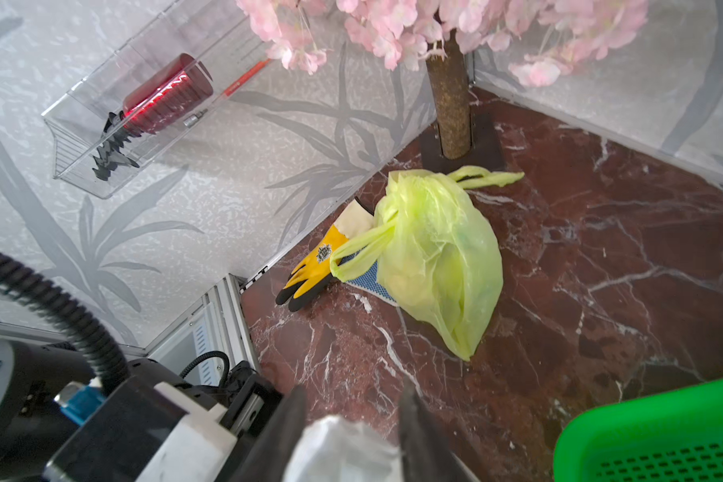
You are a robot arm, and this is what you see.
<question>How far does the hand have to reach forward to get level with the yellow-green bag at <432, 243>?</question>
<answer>About 23.8 centimeters.</answer>
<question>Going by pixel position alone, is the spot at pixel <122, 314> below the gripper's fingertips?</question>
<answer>No.</answer>
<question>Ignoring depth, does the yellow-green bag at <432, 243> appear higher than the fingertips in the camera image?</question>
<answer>Yes.</answer>
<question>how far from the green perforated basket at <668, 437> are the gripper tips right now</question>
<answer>About 39.0 centimeters.</answer>
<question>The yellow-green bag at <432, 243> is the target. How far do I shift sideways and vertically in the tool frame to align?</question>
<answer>Right: 10.0 centimeters; down: 6.3 centimeters.</answer>
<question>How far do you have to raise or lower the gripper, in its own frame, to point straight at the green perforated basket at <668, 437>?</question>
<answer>Down: 19.8 centimeters.</answer>
